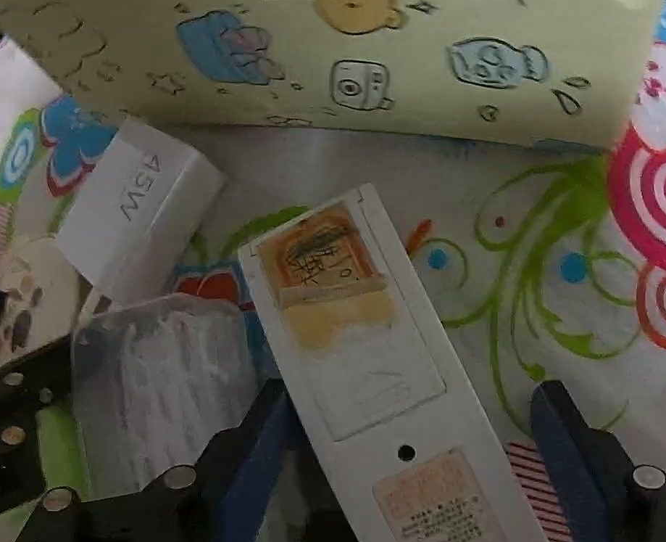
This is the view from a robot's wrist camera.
For the log: distance between point <465, 386> and the white remote at <375, 388>? [mm] Format: JSON
=> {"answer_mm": 22}
What's the z-distance of the white remote at <375, 388> from the camera? [mm] Format: JSON
=> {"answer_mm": 105}
Estimate the camera's range to point <272, 237>. [mm] Format: JSON
=> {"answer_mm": 122}
Given point <465, 386> and point <64, 75>, return the one farther from the camera. Format: JSON
=> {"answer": "point <64, 75>"}
How much distance separates the camera from point <540, 384>? [mm] Format: JSON
=> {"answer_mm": 105}
